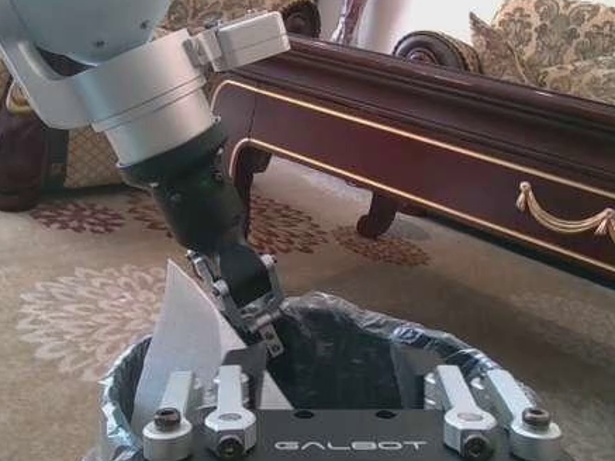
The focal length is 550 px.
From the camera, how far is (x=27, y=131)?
47.41 inches

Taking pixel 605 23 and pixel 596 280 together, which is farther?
pixel 605 23

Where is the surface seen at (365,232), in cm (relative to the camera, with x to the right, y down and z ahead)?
(17.8, 0.7, 171.0)

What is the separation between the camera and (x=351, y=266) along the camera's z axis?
1429 mm

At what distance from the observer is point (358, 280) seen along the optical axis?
1341mm

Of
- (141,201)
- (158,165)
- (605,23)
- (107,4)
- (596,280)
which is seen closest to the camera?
(107,4)

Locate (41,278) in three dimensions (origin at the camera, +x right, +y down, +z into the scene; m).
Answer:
(-0.482, 0.088, 0.991)

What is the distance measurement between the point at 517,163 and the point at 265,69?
0.471 meters

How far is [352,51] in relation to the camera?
856 millimetres

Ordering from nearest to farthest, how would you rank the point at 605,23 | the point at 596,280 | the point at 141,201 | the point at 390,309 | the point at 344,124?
the point at 344,124 → the point at 390,309 → the point at 141,201 → the point at 596,280 → the point at 605,23

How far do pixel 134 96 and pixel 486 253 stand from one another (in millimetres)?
1696

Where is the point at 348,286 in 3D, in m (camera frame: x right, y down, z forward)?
(0.095, 0.131, 1.296)

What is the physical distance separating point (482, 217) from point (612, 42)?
5.991 feet

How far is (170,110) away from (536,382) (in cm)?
97.3

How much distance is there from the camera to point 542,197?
0.757 meters

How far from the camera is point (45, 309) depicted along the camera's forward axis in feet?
2.938

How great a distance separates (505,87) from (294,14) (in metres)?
1.195

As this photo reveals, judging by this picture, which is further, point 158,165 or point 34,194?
point 34,194

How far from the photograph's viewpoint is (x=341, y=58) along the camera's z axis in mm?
872

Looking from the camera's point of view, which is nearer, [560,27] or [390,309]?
[390,309]

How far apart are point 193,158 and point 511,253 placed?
5.836 ft

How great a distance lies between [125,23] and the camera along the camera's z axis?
28.0 cm

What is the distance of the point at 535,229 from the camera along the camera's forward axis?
2.528 feet
